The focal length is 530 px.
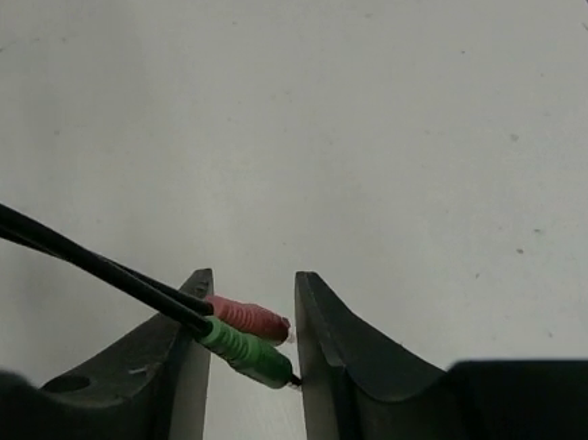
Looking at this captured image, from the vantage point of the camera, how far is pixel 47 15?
453 mm

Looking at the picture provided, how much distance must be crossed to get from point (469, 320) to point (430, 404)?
1.360 feet

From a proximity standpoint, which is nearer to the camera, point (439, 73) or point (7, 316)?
point (7, 316)

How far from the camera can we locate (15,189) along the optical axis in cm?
40.2

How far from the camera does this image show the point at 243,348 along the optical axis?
11.9 cm

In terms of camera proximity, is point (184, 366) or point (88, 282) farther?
point (88, 282)

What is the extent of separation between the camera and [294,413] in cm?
38.9

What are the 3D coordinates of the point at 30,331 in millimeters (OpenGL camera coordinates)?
(-190, -81, -374)

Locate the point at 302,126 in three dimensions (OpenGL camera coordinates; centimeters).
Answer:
(0.7, 8.2, -46.1)

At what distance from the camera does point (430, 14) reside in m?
0.523

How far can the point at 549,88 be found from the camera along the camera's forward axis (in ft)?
1.699

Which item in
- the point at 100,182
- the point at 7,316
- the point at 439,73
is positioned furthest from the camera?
the point at 439,73

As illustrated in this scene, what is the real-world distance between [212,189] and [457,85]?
251 mm

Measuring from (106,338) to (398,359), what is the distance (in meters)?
0.339

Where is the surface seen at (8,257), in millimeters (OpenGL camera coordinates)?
(-214, -28, -386)

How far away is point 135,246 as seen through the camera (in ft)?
1.330

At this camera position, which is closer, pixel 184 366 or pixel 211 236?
pixel 184 366

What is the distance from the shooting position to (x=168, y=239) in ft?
1.350

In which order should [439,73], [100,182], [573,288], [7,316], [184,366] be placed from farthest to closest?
1. [439,73]
2. [573,288]
3. [100,182]
4. [7,316]
5. [184,366]

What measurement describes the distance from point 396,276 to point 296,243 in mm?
84

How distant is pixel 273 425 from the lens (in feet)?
1.258

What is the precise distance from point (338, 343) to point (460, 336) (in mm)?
362

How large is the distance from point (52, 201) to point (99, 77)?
0.117 metres
